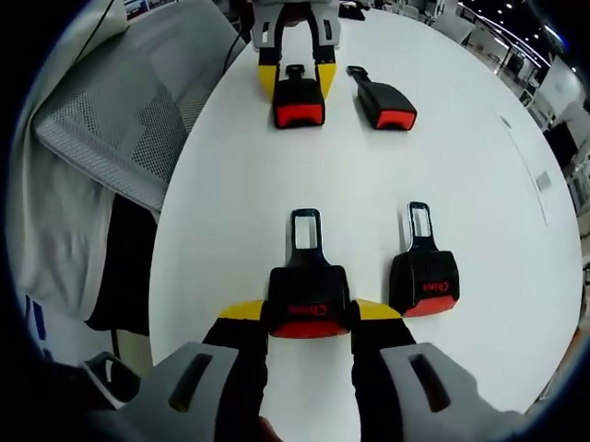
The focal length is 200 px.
Question: depth of pixel (246,213)
Tell me briefly.
Answer: Pixel (246,213) sits 15.4 cm from the camera.

Question: Quick one: depth of pixel (336,319)? Tell me briefly.
Answer: The picture puts pixel (336,319) at a depth of 10.1 cm.

Question: closer to camera: pixel (418,204) or pixel (310,378)? Answer in a sentence.
Answer: From the camera's viewpoint, the closer of pixel (418,204) and pixel (310,378) is pixel (310,378).

